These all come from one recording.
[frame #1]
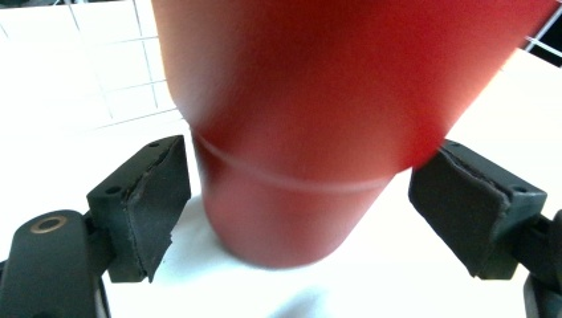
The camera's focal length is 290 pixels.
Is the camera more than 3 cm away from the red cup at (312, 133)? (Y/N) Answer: Y
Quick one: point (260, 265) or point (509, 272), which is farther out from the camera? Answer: point (260, 265)
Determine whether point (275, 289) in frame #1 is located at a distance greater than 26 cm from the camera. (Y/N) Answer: N
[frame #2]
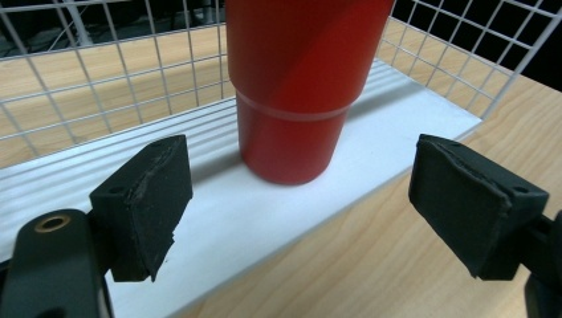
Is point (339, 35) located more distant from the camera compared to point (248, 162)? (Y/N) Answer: N
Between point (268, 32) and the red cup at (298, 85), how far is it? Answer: approximately 2.8 cm
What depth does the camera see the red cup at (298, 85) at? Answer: approximately 14.2 cm
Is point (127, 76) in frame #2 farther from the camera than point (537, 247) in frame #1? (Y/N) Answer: Y
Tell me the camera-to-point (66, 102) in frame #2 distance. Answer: approximately 26.7 cm
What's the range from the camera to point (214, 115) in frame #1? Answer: approximately 6.2 cm
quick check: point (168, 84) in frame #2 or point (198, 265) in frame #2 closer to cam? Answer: point (198, 265) in frame #2
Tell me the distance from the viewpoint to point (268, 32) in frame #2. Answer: approximately 12.8 cm
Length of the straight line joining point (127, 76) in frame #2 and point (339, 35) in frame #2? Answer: approximately 16.6 cm
